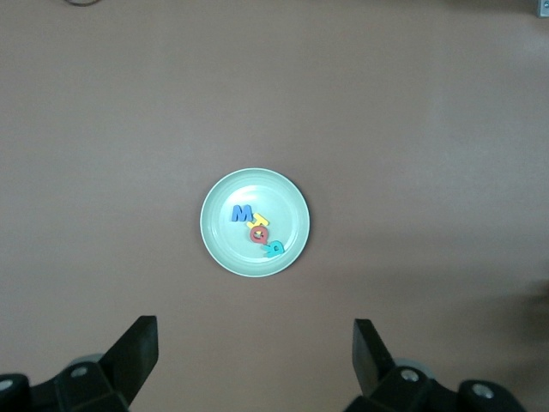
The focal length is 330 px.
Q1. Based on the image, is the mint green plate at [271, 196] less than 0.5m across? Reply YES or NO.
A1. YES.

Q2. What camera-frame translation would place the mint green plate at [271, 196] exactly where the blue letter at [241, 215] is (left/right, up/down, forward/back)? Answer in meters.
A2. 0.056 to the left / 0.034 down / 0.002 back

